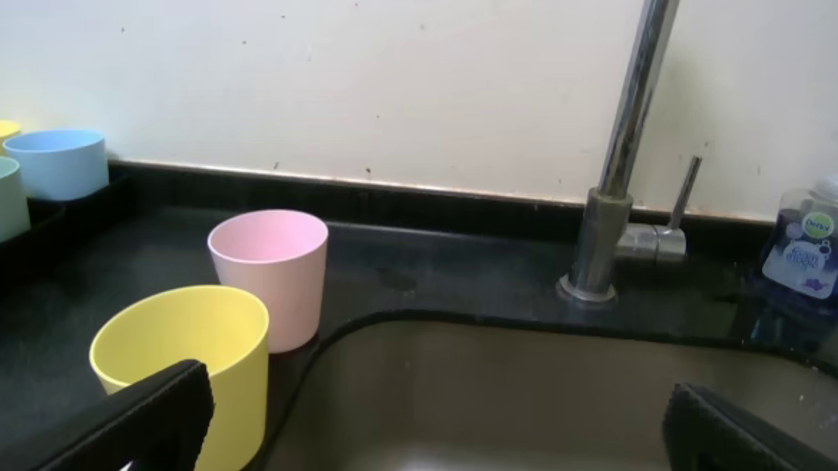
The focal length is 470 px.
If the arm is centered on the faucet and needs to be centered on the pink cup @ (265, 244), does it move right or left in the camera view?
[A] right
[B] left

B

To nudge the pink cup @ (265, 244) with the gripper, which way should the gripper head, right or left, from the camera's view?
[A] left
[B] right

A

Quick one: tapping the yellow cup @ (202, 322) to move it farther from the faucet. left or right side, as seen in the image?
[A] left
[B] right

B

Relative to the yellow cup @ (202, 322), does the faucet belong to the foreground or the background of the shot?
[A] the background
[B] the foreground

A

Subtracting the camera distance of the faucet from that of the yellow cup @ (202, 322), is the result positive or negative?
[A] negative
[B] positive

A

